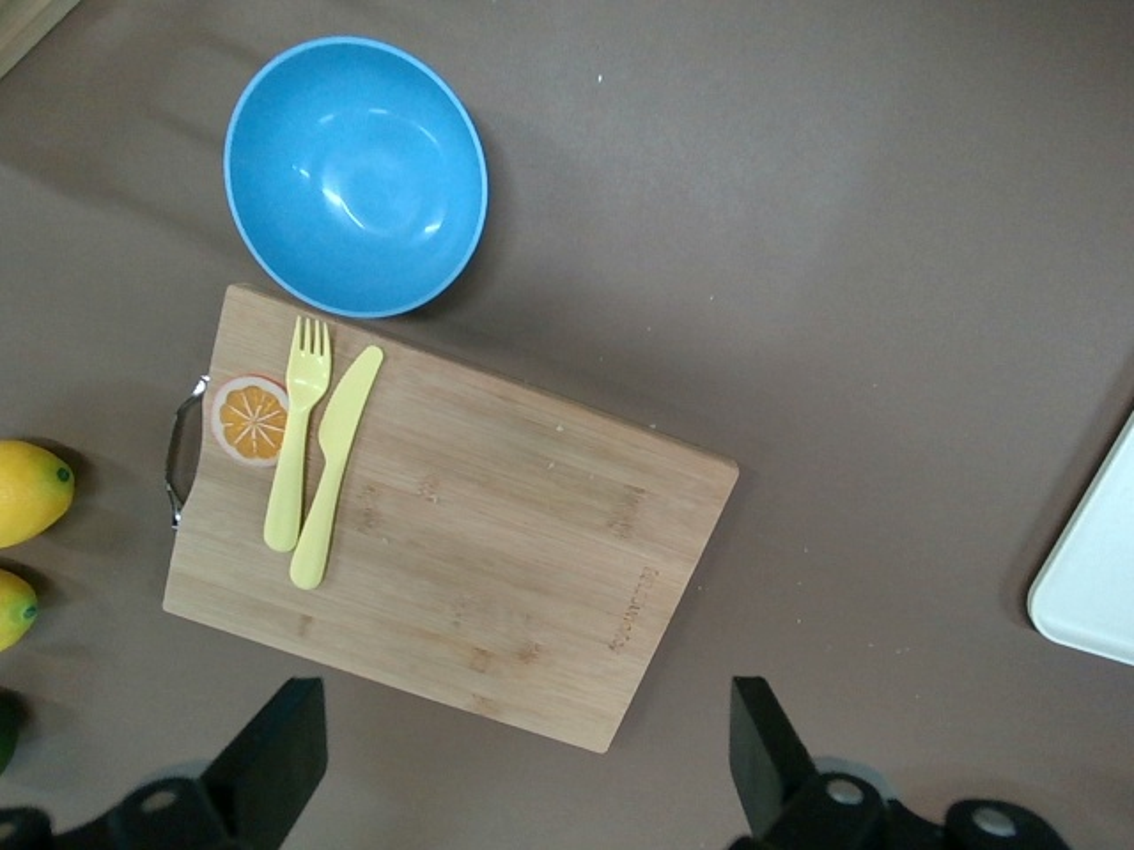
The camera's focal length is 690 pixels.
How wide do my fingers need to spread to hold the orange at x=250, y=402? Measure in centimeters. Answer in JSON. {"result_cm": 4.5}
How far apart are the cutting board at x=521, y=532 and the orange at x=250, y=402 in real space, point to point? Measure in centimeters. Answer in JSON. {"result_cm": 18.6}
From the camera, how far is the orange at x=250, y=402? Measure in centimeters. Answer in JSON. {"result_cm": 42.1}
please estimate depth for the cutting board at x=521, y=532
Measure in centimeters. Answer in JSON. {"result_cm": 44.5}
